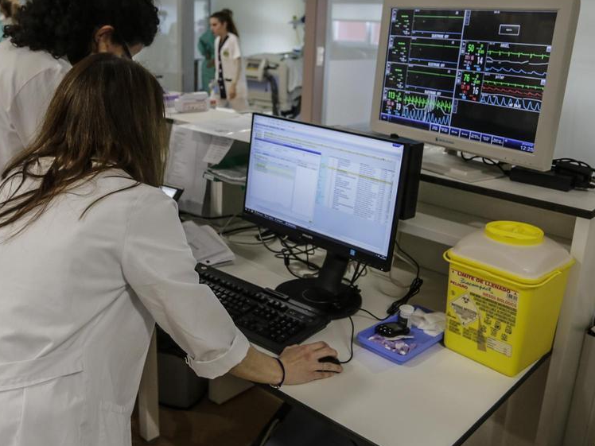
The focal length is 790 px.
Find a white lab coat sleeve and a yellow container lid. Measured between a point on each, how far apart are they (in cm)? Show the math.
White lab coat sleeve: at (178, 288), depth: about 129.4 cm
Yellow container lid: at (512, 252), depth: about 153.4 cm
Offset in the image plane: about 61.9 cm
Depth offset = 153.4 - 129.4 = 24.0 cm
Total distance = sqrt(offset in the image plane^2 + depth offset^2) = sqrt(61.9^2 + 24.0^2) = 66.4 cm
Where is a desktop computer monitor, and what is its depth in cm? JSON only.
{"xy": [475, 73], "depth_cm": 172.4}
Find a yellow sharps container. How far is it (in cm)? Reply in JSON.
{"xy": [505, 296], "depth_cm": 151.7}
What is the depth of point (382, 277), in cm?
201.2
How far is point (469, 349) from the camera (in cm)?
160.8
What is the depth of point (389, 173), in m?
1.64
